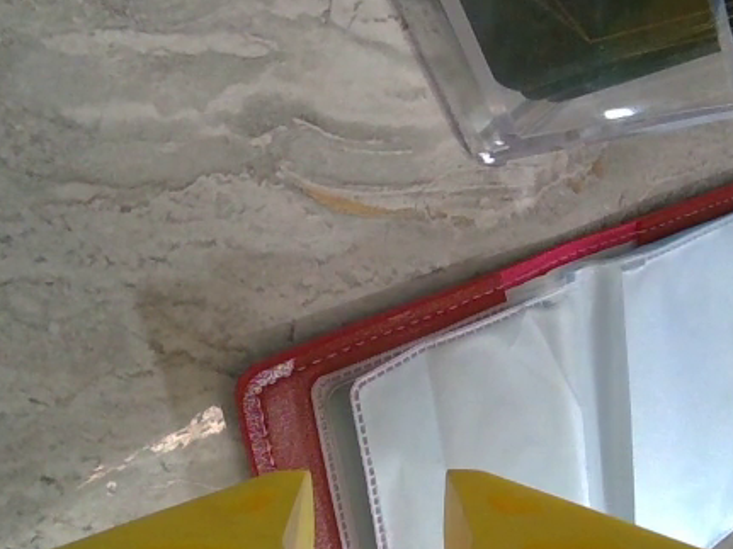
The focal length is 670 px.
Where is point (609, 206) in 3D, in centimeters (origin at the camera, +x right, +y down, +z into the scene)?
(5.7, -1.6, 15.5)

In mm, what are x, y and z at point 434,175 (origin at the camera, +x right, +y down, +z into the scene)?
(13, -19, 129)

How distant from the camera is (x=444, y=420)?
0.131m

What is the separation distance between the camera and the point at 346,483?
0.419ft

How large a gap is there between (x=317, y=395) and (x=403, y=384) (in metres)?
0.017

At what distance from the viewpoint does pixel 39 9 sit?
9.1 centimetres

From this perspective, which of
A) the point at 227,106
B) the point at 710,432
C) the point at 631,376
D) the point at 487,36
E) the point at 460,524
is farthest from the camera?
the point at 710,432

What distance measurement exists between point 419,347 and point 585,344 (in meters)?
0.045

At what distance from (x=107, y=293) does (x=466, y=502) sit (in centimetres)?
6.2

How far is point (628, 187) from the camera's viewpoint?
0.156 meters

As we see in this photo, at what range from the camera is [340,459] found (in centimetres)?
12.7

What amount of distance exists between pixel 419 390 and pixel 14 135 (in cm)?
8.0

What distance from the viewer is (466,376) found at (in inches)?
5.20

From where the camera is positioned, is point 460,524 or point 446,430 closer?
point 460,524

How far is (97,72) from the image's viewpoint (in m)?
0.096

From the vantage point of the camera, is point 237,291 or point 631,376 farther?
point 631,376

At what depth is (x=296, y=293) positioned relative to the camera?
119 millimetres
